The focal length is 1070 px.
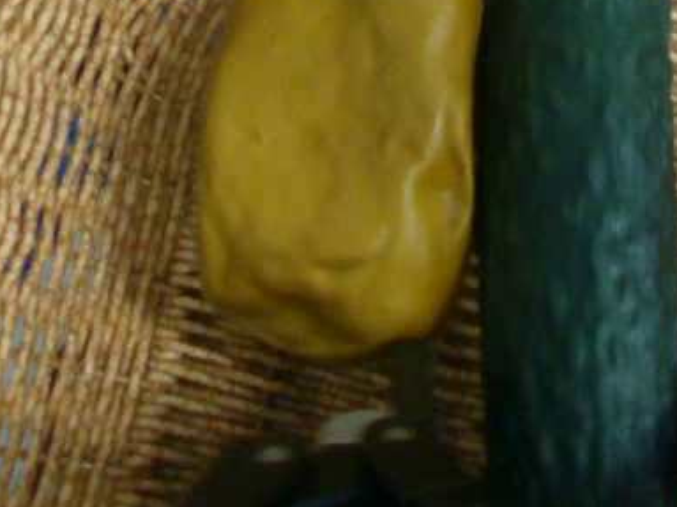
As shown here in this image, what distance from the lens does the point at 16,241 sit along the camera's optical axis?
0.219 meters

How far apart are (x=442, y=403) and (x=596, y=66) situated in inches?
3.34

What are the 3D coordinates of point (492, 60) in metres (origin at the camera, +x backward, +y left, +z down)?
(-0.205, -0.030, -0.037)

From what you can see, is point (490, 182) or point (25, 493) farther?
point (25, 493)

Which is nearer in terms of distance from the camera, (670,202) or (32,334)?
(670,202)

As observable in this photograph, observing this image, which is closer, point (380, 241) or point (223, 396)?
point (380, 241)

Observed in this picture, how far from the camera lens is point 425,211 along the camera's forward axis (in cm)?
19.3

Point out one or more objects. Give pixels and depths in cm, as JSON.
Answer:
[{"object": "cucumber", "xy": [580, 184], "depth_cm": 18.6}]

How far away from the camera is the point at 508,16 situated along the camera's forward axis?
205mm

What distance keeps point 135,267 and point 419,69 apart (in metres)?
0.083

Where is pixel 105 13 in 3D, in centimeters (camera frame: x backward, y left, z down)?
(-23.0, 5.0, -5.2)

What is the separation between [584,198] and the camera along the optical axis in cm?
18.5

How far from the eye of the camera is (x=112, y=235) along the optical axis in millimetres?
237

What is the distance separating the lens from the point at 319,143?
195 millimetres

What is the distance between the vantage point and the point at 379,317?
0.197m

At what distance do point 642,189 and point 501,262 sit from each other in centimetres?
2.8

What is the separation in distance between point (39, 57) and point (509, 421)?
0.385ft

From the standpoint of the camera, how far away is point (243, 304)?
0.204 meters
